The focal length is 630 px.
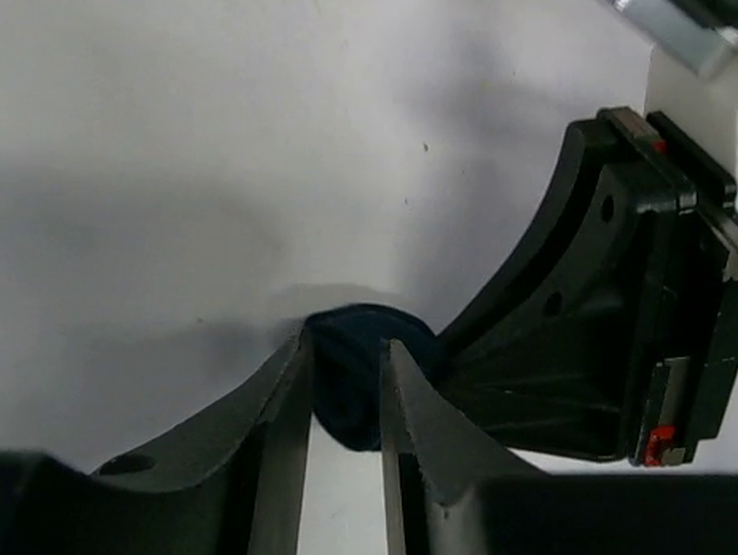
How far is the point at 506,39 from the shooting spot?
0.877 ft

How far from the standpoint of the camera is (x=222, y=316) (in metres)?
0.195

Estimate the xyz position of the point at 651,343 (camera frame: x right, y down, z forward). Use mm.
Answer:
(80, 19, 175)

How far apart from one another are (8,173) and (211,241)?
57mm

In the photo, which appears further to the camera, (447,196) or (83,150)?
(447,196)

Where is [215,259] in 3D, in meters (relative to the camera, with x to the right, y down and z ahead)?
(-0.047, -0.006, 0.191)

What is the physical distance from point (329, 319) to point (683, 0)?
0.133m

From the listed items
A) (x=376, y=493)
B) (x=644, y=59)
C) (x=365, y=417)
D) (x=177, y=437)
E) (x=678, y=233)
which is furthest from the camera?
(x=644, y=59)

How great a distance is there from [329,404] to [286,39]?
0.115 meters

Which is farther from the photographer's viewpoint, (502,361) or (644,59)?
(644,59)

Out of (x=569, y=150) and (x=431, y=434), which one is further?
(x=569, y=150)

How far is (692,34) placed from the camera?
0.474 feet

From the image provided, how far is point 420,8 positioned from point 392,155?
56 millimetres

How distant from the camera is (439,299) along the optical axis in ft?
0.856

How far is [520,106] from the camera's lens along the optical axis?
281mm

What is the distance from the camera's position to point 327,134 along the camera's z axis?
8.34 inches

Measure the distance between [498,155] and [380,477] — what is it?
0.146 m

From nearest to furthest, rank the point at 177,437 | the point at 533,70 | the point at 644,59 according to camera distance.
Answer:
the point at 177,437, the point at 533,70, the point at 644,59

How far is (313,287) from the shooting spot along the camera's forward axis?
21.7cm

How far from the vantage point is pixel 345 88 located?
21.4 centimetres

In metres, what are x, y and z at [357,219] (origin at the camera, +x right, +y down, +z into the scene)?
(-0.004, -0.021, 0.226)

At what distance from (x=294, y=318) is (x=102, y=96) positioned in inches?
3.58

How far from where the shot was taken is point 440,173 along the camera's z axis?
251 millimetres
